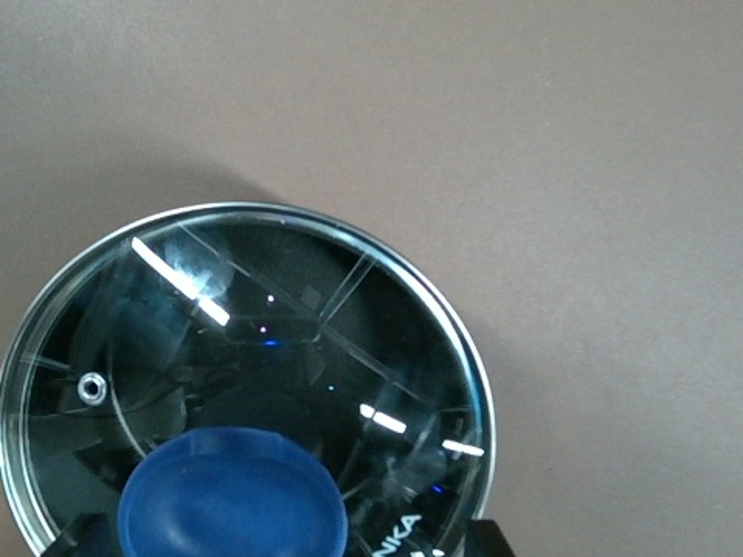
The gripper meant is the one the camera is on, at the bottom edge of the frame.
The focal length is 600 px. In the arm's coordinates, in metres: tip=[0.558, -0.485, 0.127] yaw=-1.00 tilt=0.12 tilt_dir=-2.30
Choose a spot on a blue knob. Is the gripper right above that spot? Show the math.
Blue knob: at (231, 523)
Spot straight below the gripper: (288, 553)
Error right in the image: about -0.015 m
Error up in the image: about 0.010 m
Image right, in the arm's axes = (cos(yaw), sin(yaw)) = (cos(-1.00), sin(-1.00)) = (0.540, -0.841)
Image up, in the arm's axes = (-sin(yaw), cos(yaw)) = (0.841, 0.540)
Move = error right * image right + error up * image up = -0.015 * (0.540, -0.841) + 0.010 * (0.841, 0.540) = (0.000, 0.018) m
Target = tip + move = (0.558, -0.485) + (0.000, 0.018) = (0.558, -0.467) m
Length of the move = sqrt(0.000^2 + 0.018^2) = 0.018 m
Lined up (within 0.02 m)? 0.018 < 0.02, so yes
